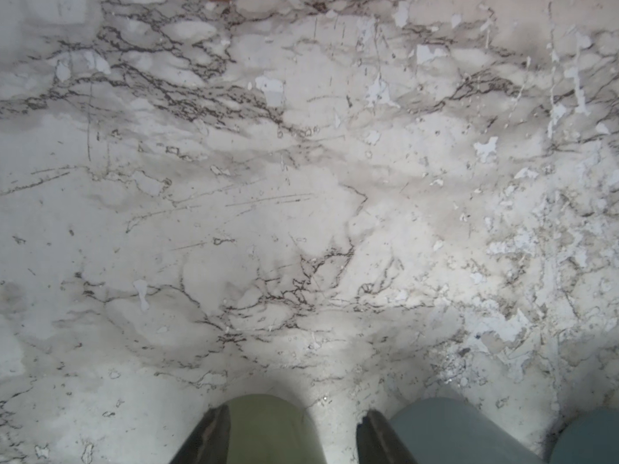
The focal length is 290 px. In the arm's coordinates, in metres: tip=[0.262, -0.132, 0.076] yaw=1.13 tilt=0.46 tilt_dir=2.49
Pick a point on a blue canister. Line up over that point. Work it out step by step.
Blue canister: at (465, 451)
Going straight down, the gripper lands at: (278, 351)
Offset right in the image ≈ 0.076 m
Offset up in the image ≈ -0.028 m
Image right, in the arm's axes = (cos(yaw), sin(yaw)) = (cos(1.13), sin(1.13)) = (0.427, 0.904)
Image up, in the arm's axes = (-sin(yaw), cos(yaw)) = (-0.904, 0.427)
Move = offset right · image right + offset up · image up = 0.076 · (0.427, 0.904) + (-0.028) · (-0.904, 0.427) = (0.058, 0.057) m
New position = tip + move = (0.262, -0.132) + (0.058, 0.057) = (0.320, -0.075) m
Length of the move = √(0.058² + 0.057²) = 0.081 m
Lined up already (within 0.02 m)? 0.081 ≥ 0.02, so no
